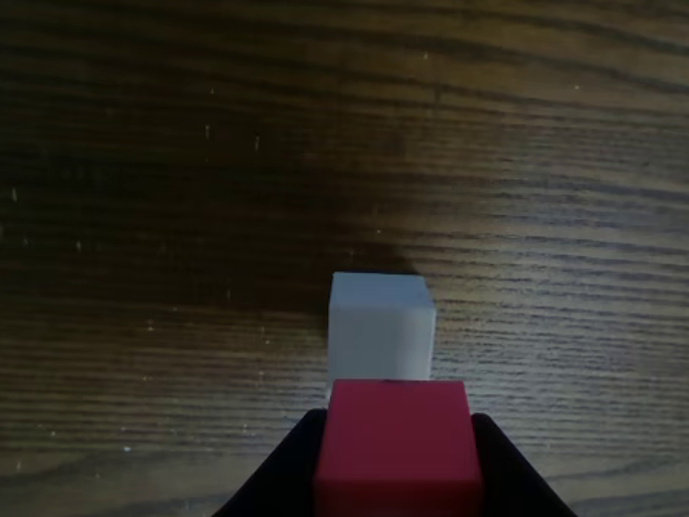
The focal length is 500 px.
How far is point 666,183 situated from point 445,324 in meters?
0.076

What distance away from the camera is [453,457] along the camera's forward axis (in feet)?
0.252

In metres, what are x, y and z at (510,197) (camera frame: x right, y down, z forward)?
(0.047, -0.017, 0.137)

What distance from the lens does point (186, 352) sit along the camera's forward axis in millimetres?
151

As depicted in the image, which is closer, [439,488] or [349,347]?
[439,488]

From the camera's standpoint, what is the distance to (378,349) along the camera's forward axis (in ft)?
0.389

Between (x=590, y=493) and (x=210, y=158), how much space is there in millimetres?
163

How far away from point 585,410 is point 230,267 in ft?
0.393

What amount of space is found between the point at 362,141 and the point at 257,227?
38 mm

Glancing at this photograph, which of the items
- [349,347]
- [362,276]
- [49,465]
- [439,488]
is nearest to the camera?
[439,488]

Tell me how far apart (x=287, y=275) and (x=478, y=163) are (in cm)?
6.2

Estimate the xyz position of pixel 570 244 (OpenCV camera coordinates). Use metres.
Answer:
(0.066, -0.004, 0.140)

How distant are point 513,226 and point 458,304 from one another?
0.028 metres

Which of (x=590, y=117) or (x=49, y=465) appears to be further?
(x=49, y=465)

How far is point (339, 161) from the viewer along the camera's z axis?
0.445ft

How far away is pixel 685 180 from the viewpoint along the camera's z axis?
134 millimetres

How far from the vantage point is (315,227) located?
141mm

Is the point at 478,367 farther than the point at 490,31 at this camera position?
Yes

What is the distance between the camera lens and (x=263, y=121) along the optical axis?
0.134 meters

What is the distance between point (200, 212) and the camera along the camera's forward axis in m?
0.140

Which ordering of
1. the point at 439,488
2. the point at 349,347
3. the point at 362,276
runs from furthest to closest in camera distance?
the point at 362,276 → the point at 349,347 → the point at 439,488

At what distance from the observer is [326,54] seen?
0.422 feet

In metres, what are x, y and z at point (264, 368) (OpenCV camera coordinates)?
(-0.024, 0.033, 0.152)
